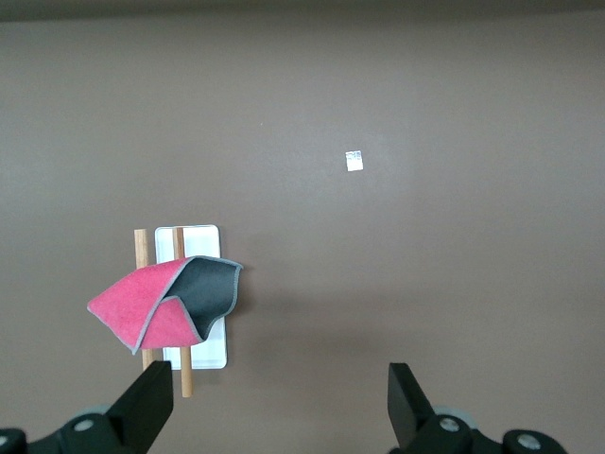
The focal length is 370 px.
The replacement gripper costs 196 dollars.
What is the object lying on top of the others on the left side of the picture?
It is a folded pink and grey cloth.
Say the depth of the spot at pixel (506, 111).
Approximately 0.576 m.
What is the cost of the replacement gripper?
The replacement gripper costs 196 dollars.
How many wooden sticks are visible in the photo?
There are two wooden sticks visible.
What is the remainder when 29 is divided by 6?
The remainder is 5.
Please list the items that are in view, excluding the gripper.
A cloth, two wooden sticks, a white rectangular object and a small white tag.
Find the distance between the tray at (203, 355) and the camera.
I'd say 0.610 m.
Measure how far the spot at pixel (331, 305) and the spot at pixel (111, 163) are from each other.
About 0.437 m apart.
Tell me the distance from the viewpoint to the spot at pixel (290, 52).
About 0.586 m.
